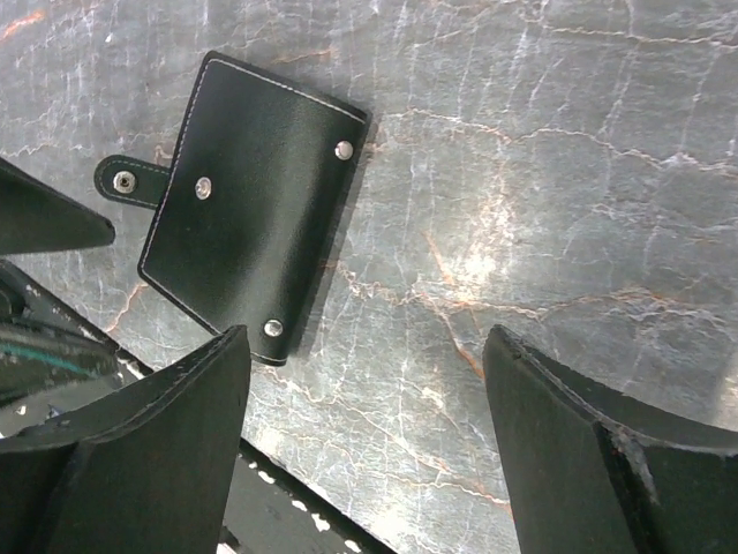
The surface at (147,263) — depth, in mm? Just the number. 215
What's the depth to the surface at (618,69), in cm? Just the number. 14.4
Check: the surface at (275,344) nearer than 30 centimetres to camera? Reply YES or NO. YES
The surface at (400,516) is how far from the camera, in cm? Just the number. 18.7
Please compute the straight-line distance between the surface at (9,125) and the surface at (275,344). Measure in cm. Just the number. 29.0
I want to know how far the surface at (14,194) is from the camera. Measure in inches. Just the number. 8.7
